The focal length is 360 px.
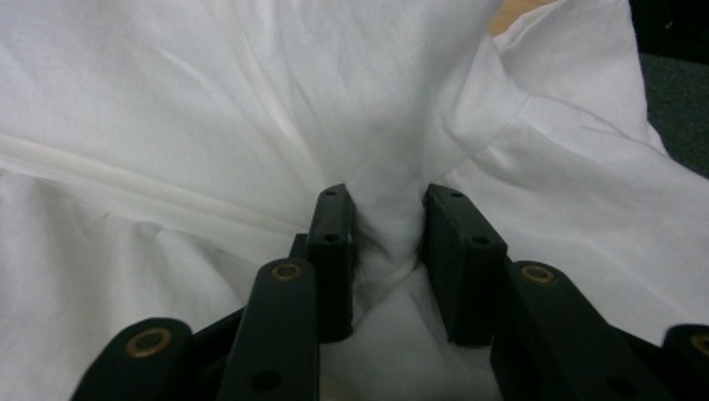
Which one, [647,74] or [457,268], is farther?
[647,74]

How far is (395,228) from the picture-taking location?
104mm

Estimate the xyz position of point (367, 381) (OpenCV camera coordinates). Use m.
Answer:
(0.003, 0.044, 0.087)

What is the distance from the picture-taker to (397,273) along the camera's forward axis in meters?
0.105

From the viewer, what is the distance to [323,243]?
0.078m

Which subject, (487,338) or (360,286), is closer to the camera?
(487,338)

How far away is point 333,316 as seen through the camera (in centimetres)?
8.4

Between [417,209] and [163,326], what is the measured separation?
0.239 feet

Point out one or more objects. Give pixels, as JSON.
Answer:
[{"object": "skirt", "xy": [251, 101]}]

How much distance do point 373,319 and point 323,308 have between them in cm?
1.7

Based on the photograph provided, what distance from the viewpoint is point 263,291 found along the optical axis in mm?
67

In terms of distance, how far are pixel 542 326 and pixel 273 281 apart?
0.156ft

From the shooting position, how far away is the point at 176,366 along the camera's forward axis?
5.5 centimetres

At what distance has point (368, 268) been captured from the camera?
10.6 cm

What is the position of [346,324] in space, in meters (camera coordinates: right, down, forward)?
(-0.002, 0.030, 0.086)

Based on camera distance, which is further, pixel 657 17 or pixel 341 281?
pixel 657 17

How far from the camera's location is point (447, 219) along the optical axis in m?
0.087
